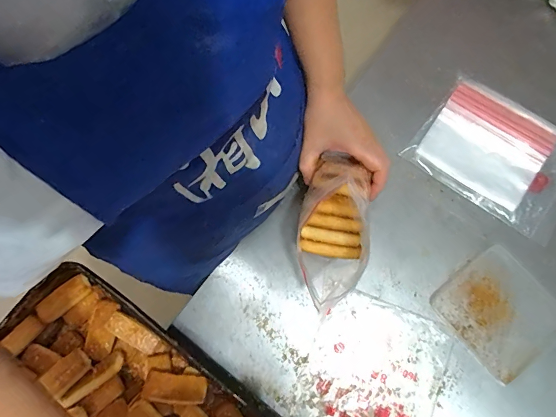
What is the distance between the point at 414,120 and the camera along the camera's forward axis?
1.879 feet

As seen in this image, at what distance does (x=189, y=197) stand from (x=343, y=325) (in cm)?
28.2

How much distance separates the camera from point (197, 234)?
420 millimetres

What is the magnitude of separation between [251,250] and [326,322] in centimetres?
14.4

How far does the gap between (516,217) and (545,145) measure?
113 mm

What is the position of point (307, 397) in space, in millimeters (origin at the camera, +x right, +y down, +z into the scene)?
(40, 249, 503)

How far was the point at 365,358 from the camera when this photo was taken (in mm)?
507

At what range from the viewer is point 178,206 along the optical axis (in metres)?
0.376

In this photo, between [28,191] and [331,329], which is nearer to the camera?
[28,191]

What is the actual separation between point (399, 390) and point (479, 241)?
0.763 feet

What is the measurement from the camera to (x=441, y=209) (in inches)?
21.53

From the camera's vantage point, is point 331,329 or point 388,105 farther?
point 388,105

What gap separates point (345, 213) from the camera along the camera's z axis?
0.424 meters

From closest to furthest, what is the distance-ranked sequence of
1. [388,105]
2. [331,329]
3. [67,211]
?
[67,211], [331,329], [388,105]

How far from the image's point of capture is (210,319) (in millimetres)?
545

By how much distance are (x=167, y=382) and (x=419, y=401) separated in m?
0.319

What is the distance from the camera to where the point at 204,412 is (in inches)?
18.90

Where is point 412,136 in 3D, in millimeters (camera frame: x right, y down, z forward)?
(202, -109, 564)

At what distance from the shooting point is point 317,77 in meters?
0.432

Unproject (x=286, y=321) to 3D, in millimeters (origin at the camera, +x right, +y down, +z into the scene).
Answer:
(12, 155, 529)

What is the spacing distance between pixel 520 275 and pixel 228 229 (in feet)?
1.302

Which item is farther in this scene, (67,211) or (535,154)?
(535,154)

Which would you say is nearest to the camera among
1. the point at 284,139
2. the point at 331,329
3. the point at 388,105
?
the point at 284,139
